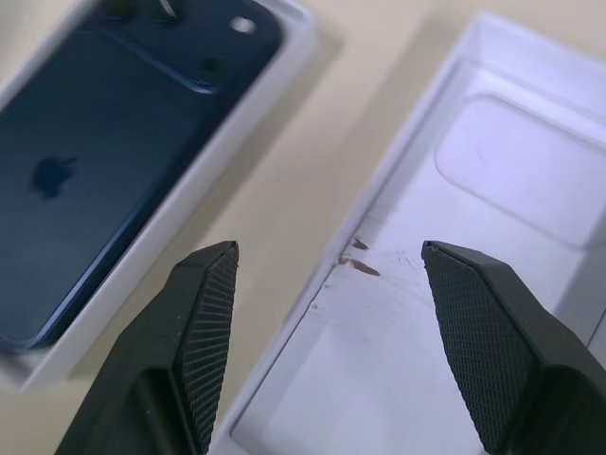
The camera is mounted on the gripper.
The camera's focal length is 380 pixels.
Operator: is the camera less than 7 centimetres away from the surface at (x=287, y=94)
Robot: no
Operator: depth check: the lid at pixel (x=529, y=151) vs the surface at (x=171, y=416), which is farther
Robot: the lid at pixel (x=529, y=151)
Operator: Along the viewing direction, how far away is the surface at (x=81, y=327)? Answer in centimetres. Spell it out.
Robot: fourteen centimetres
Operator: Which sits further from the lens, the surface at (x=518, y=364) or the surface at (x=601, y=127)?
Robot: the surface at (x=601, y=127)
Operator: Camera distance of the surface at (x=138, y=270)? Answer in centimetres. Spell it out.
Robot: fifteen centimetres
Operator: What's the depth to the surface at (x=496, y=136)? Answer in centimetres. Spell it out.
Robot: fifteen centimetres
